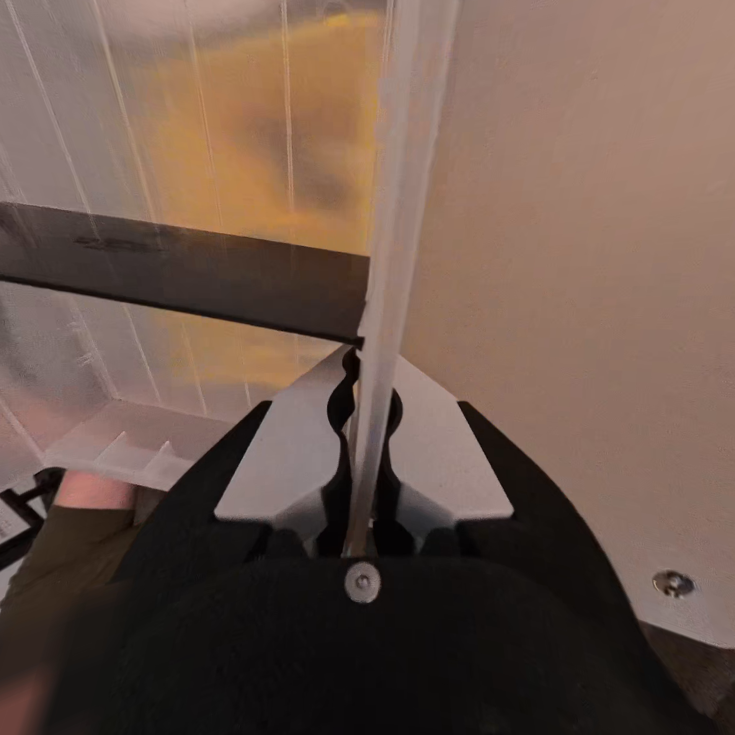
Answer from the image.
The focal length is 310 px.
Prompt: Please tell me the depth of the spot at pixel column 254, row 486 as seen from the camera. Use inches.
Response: 2.8 in.

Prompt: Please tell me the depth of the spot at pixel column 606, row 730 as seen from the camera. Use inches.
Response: 1.5 in.

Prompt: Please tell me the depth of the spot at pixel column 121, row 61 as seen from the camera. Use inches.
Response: 4.8 in.

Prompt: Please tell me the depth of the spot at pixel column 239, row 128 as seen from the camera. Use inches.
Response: 5.1 in.

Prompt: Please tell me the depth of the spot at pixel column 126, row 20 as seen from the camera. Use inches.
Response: 4.6 in.

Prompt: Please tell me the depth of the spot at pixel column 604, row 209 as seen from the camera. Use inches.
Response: 10.2 in.

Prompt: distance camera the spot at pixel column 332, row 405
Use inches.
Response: 3.8 in.

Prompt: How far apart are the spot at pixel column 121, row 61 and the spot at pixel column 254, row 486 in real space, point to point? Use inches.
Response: 6.9 in.

